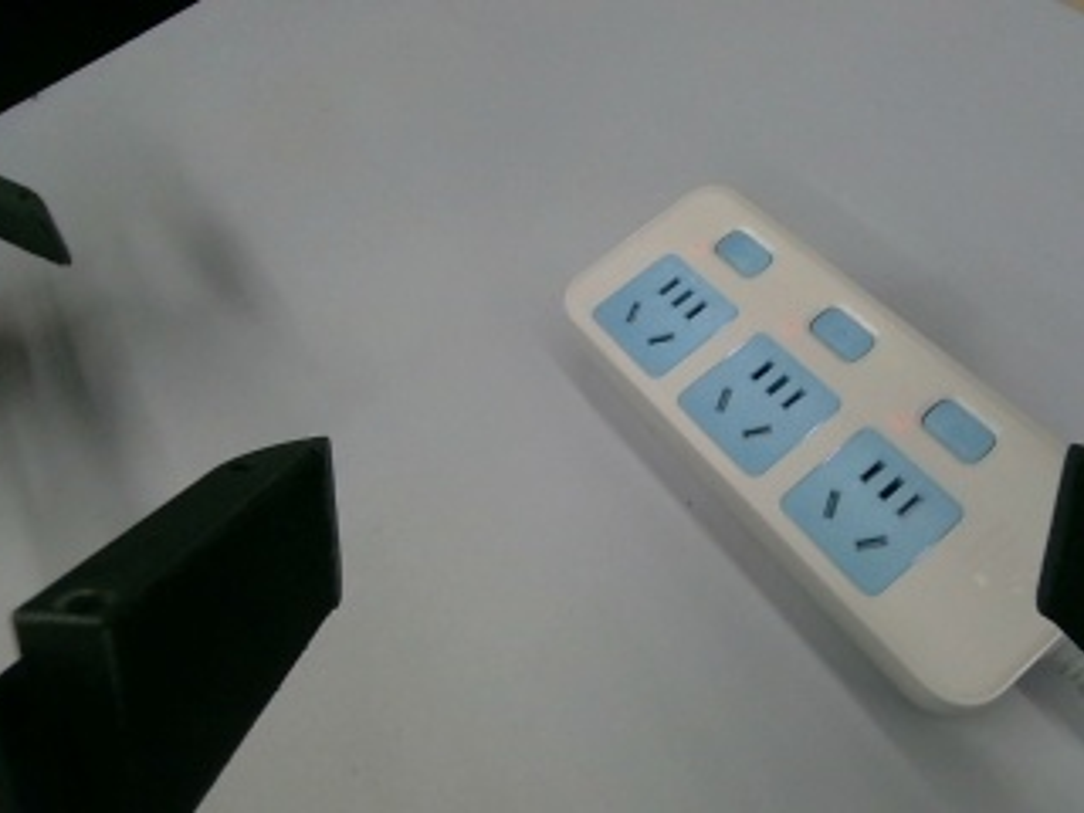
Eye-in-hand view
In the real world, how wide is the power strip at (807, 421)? Roughly 7.0 centimetres.
